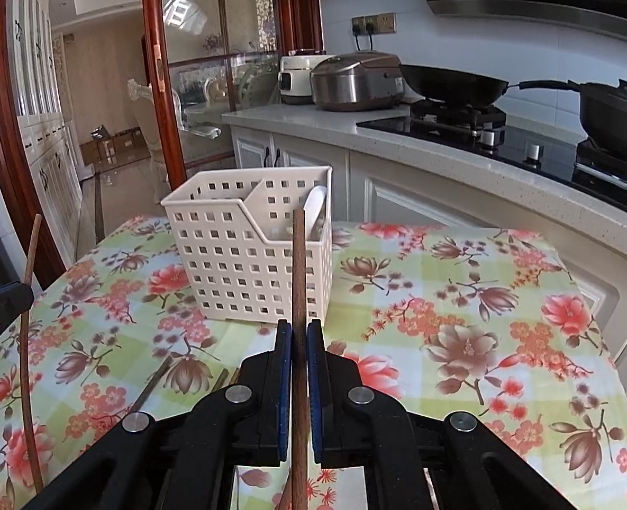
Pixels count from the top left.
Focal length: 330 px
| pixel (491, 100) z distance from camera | 67cm |
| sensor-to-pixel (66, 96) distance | 361cm |
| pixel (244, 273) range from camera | 31cm |
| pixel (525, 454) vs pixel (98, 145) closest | Pixel (525, 454) |
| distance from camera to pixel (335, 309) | 36cm |
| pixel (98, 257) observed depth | 50cm |
